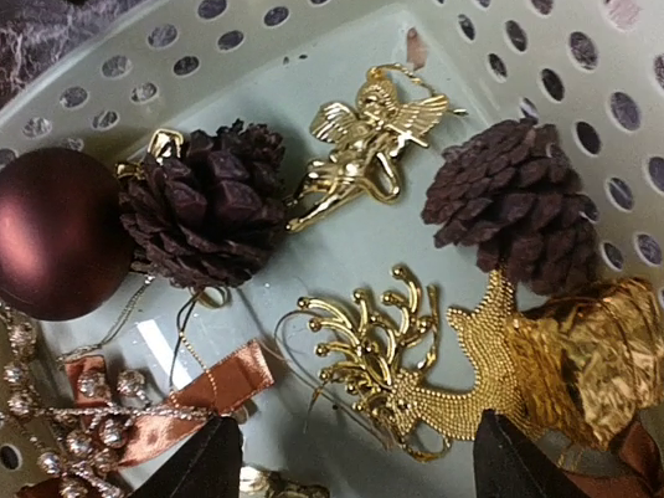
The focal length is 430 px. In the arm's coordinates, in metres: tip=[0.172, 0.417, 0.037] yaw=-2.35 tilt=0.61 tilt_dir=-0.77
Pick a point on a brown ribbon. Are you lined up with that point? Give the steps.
Brown ribbon: at (241, 374)
Going straight down, the gripper lands at: (358, 419)
Offset right in the image ≈ -0.033 m
Offset up in the image ≈ 0.012 m
Image right, in the arm's axes = (cos(yaw), sin(yaw)) = (cos(-2.35), sin(-2.35)) = (-0.703, -0.711)
Image up, in the arm's axes = (-sin(yaw), cos(yaw)) = (0.711, -0.703)
Move = offset right × image right + offset up × image up = -0.033 × (-0.703, -0.711) + 0.012 × (0.711, -0.703) = (0.032, 0.015) m
New position = tip + move = (0.172, 0.417) + (0.032, 0.015) = (0.204, 0.432) m
Length of the move = √(0.032² + 0.015²) = 0.035 m
Lined up (within 0.02 m)? 0.035 ≥ 0.02, so no
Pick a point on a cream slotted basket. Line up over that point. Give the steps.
Cream slotted basket: at (281, 16)
Going straight down, the gripper lands at: (358, 419)
Offset right in the image ≈ -0.021 m
Offset up in the image ≈ 0.110 m
Image right, in the arm's axes = (cos(yaw), sin(yaw)) = (cos(-2.35), sin(-2.35)) = (-0.703, -0.711)
Image up, in the arm's axes = (-sin(yaw), cos(yaw)) = (0.711, -0.703)
Move = offset right × image right + offset up × image up = -0.021 × (-0.703, -0.711) + 0.110 × (0.711, -0.703) = (0.093, -0.062) m
New position = tip + move = (0.172, 0.417) + (0.093, -0.062) = (0.265, 0.355) m
Length of the move = √(0.093² + (-0.062)²) = 0.112 m
Lined up before moving (within 0.02 m)? 0.112 ≥ 0.02, so no
